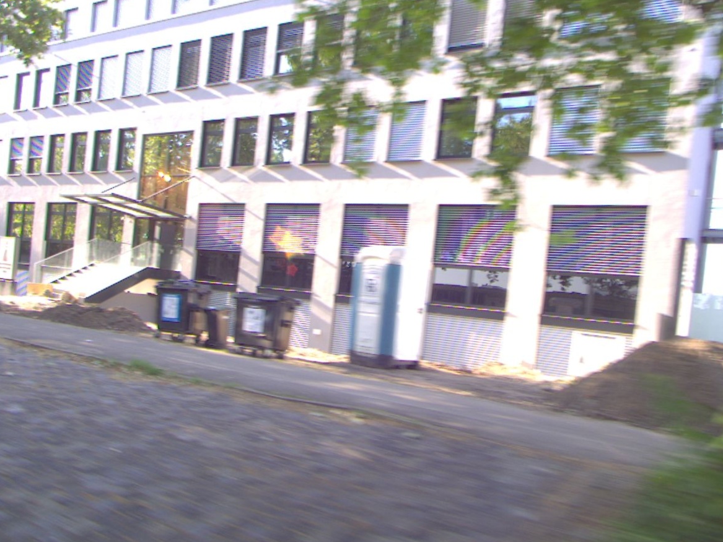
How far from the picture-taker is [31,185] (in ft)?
105

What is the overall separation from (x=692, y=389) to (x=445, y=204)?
38.8ft

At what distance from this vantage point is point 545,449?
20.4 ft

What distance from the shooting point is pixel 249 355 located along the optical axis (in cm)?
1311

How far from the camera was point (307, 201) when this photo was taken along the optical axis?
22311mm

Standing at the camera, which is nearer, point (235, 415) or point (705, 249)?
point (235, 415)

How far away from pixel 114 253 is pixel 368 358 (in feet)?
66.7

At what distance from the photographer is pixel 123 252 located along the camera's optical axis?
90.8ft

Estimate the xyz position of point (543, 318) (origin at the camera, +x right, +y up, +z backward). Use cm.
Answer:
(521, -132, -1732)

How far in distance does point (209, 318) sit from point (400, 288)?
15.0ft

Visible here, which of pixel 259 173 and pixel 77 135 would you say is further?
pixel 77 135

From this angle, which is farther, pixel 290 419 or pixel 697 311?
pixel 697 311

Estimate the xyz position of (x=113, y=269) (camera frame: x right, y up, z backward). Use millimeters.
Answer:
(-9876, 25, -24651)

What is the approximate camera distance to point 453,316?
742 inches

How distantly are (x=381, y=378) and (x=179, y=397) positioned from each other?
3912 mm

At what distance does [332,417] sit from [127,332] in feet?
31.6

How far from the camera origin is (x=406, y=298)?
11769 millimetres

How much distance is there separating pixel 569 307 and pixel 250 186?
12854 mm

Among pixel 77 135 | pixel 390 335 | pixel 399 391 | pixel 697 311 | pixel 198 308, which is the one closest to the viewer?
pixel 399 391

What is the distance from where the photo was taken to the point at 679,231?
15.7 meters

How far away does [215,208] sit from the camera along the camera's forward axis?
24923mm

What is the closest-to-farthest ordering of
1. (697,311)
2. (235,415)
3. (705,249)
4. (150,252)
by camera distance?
(235,415)
(697,311)
(705,249)
(150,252)

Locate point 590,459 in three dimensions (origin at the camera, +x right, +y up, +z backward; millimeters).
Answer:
(2286, -1802, -5911)
